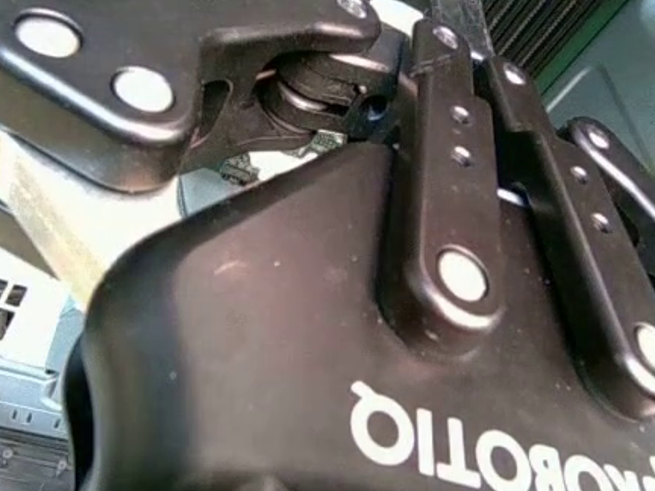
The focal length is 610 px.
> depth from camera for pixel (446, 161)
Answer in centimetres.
Around 7.5 cm
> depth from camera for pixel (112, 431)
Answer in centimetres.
Around 5.2 cm
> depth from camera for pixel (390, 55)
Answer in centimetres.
Around 10.4 cm
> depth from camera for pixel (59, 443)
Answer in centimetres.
Around 31.4 cm
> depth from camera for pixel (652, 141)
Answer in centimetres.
Around 17.9 cm
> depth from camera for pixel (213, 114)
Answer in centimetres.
Around 9.3 cm
